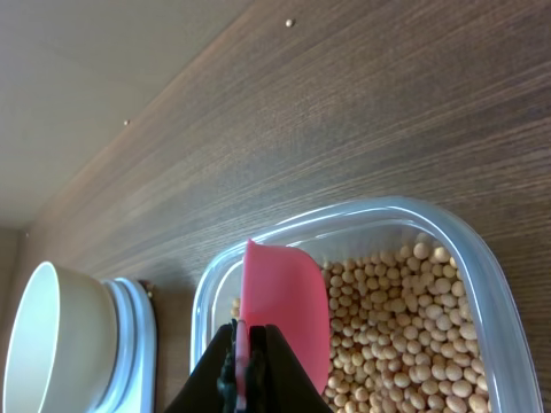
What's the depth of the spot at pixel (408,343) in this frame? Answer in inches. Answer: 7 inches.
Distance of the spot at pixel (378,260) from the lens? Answer in inches. Answer: 7 inches.
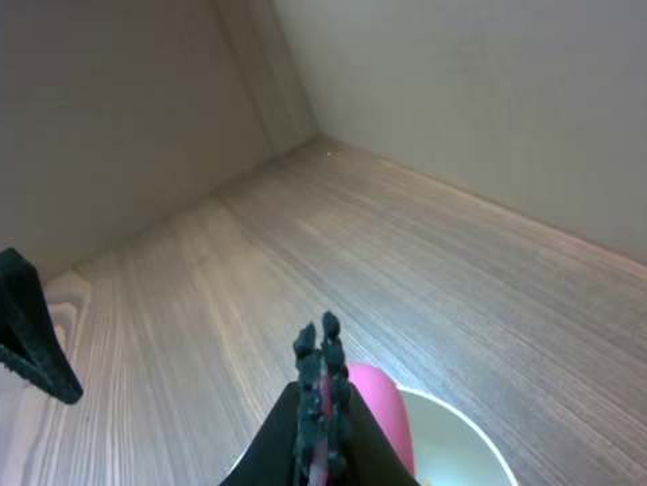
What's the depth of the spot at pixel (41,76) in this frame? Answer in inches. Answer: 29 inches.
Distance of the spot at pixel (260,359) from the lens? Answer in inches. Answer: 19 inches.
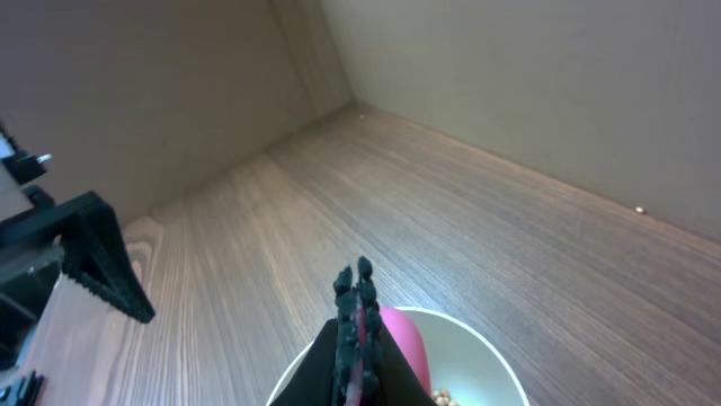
What's the depth of the spot at pixel (535,175) in this frame? Answer in inches. Answer: 19 inches.
Distance of the spot at pixel (559,194) from the lens? Answer in inches. Answer: 18 inches.
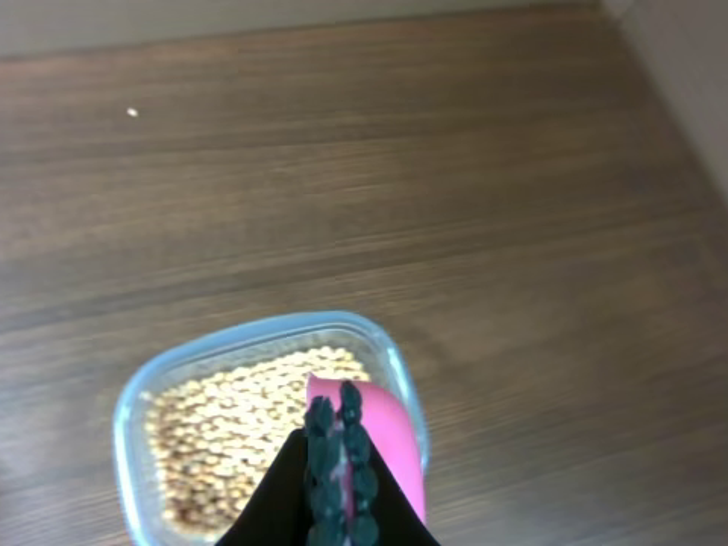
What's the depth of the spot at pixel (225,361) in this frame? Answer in inches. Answer: 11 inches.
Distance of the spot at pixel (287,158) from the lens? Answer in inches. Answer: 16 inches.
